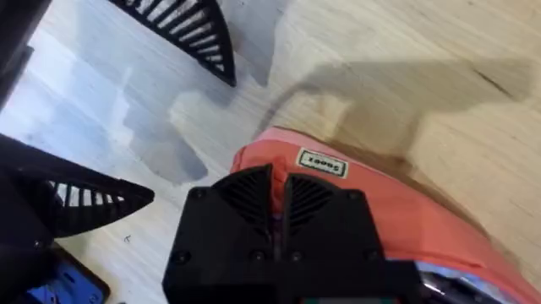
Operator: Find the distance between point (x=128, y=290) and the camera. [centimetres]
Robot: 33.3 cm
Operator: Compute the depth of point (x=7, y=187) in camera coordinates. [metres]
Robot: 0.152 m
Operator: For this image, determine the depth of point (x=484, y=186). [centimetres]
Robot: 23.9 cm
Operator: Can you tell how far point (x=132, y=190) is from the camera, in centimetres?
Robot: 20.2 cm
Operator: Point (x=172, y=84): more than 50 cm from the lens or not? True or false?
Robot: false
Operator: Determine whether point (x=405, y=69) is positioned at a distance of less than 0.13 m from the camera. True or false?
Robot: false
